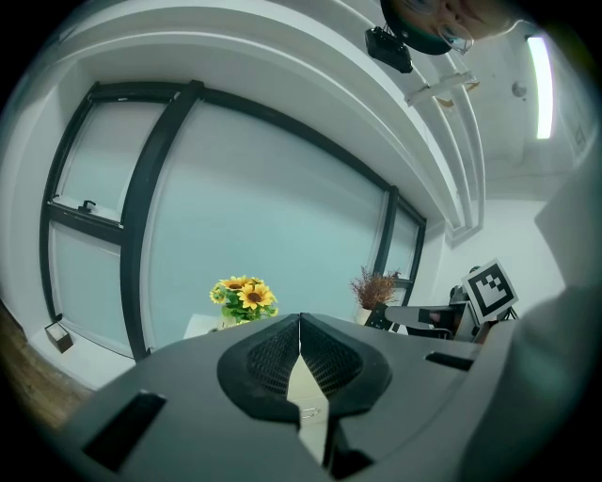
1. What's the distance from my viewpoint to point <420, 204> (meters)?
1.229 meters
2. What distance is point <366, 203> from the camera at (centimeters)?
108.9 centimeters
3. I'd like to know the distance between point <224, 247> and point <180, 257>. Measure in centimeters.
24.0 centimeters
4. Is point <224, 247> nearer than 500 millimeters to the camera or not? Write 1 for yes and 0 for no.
0
